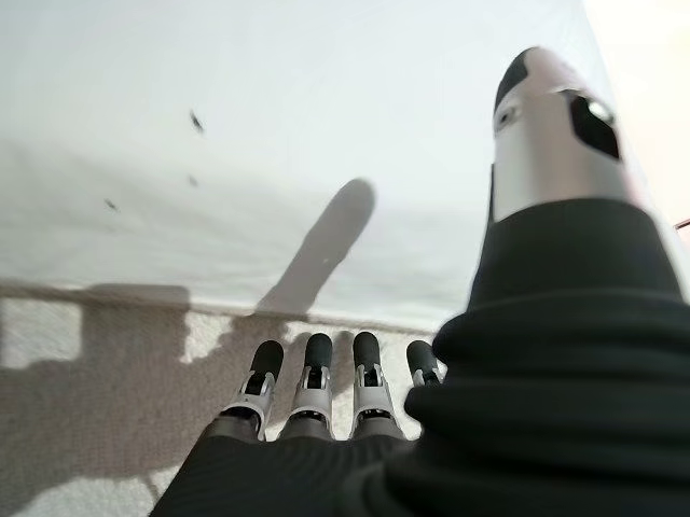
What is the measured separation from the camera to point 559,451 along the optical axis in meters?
0.05

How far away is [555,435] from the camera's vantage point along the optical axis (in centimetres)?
4.6

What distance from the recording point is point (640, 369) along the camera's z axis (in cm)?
4.7

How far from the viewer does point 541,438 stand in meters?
0.05
